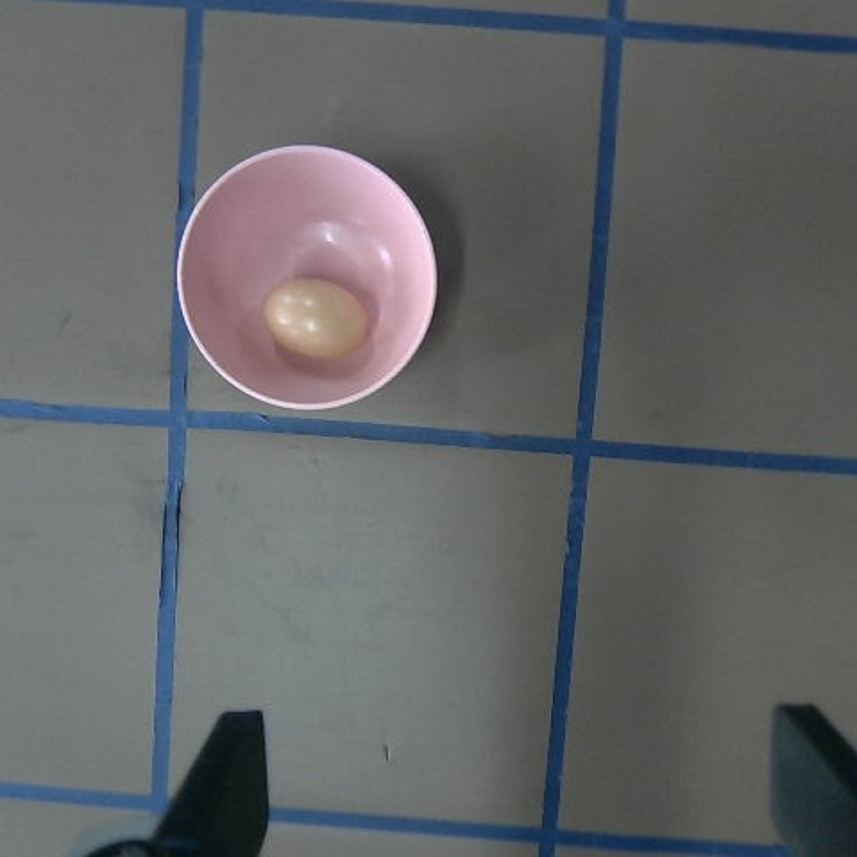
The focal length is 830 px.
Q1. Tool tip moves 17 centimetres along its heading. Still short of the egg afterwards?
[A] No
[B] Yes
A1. B

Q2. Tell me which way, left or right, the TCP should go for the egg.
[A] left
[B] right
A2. A

